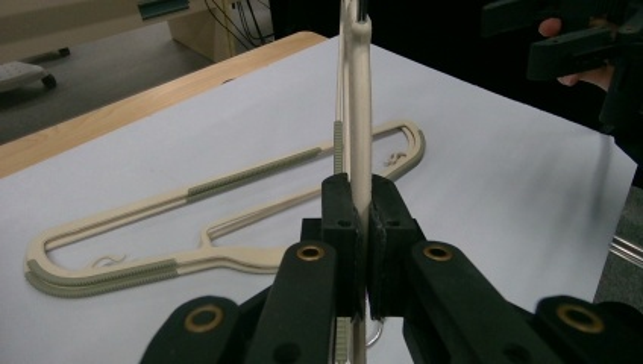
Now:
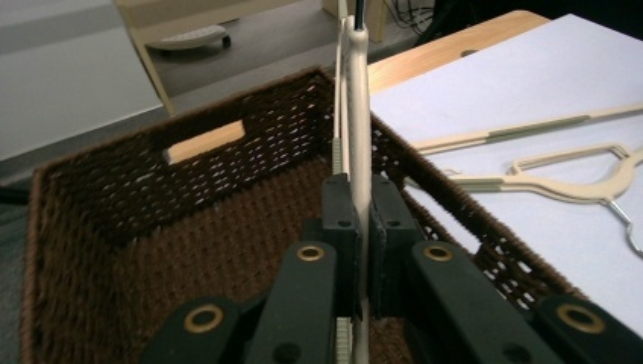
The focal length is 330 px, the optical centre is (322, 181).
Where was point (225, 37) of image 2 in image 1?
[44, 77]
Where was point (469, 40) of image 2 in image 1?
[238, 67]
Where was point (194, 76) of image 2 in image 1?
[0, 127]
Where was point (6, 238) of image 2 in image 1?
out of view
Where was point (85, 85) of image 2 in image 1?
out of view
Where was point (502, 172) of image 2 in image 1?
[194, 244]
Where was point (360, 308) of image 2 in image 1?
on the gripper
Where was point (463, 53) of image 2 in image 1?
[223, 82]
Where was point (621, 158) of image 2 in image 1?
hidden
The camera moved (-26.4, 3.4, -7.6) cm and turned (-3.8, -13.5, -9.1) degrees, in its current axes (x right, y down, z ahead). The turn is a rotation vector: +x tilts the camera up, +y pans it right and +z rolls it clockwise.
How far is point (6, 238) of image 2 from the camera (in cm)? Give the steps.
In image 1: out of view, so can't triangulate
Depth ≈ 109.0 cm
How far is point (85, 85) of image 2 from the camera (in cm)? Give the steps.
In image 1: out of view, so can't triangulate
Depth ≈ 115.5 cm
